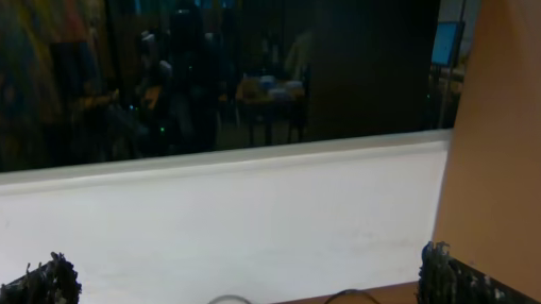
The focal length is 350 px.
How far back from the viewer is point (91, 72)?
1404mm

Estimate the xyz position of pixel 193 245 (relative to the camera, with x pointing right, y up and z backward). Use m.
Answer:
(-0.161, -0.195, -0.703)

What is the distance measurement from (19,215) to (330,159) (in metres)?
0.606

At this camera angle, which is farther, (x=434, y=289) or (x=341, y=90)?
(x=341, y=90)

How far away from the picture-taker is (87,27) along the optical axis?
1346mm

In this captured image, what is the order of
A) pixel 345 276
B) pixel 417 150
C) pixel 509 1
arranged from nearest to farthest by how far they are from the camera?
pixel 509 1, pixel 417 150, pixel 345 276

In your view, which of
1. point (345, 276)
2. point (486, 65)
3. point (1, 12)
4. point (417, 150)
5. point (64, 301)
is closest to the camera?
point (64, 301)

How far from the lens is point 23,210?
23.58 inches

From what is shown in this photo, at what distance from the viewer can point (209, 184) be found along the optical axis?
66.5cm

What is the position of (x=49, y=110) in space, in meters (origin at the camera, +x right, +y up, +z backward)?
(-0.950, 0.181, -1.403)

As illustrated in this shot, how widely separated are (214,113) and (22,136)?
2.763 feet

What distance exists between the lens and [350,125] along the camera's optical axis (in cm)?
89.4

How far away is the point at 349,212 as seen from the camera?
763 millimetres

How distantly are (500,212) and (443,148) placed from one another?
0.557 feet

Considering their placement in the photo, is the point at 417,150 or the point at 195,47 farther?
the point at 195,47

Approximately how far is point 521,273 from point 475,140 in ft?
0.782

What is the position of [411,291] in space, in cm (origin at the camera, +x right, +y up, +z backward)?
(34.0, -33.9, -85.0)

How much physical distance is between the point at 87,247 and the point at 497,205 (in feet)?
2.530

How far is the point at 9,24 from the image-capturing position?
1273mm

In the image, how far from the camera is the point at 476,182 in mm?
678

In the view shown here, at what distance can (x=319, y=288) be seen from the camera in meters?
0.828

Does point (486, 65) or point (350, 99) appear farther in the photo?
point (350, 99)

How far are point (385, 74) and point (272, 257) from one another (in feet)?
1.602
